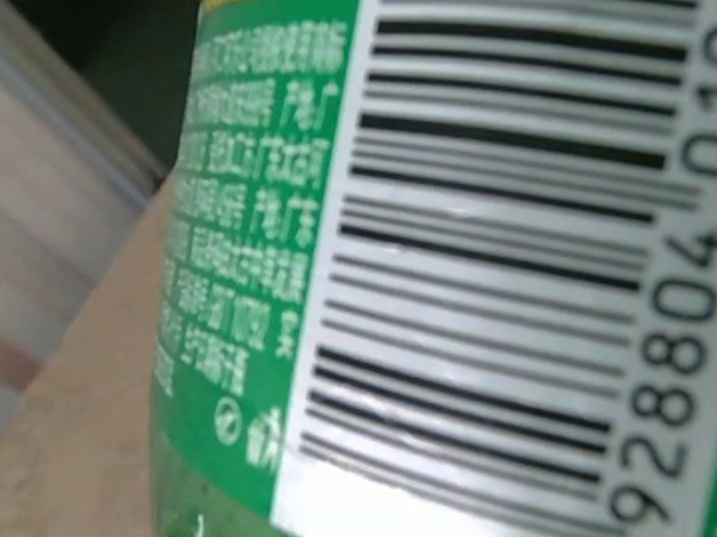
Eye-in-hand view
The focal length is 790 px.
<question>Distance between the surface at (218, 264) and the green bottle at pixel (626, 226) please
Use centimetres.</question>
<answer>3.3</answer>
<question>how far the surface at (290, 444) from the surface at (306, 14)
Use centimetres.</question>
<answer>3.3</answer>
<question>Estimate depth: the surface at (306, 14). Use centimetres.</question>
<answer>6.3</answer>
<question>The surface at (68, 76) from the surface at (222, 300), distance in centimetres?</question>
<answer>84.0</answer>
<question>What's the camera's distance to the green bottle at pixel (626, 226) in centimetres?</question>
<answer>5.1</answer>
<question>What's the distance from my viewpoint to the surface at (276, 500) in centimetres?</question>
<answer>6.1</answer>
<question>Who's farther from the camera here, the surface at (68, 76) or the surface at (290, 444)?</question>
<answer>surface at (68, 76)</answer>
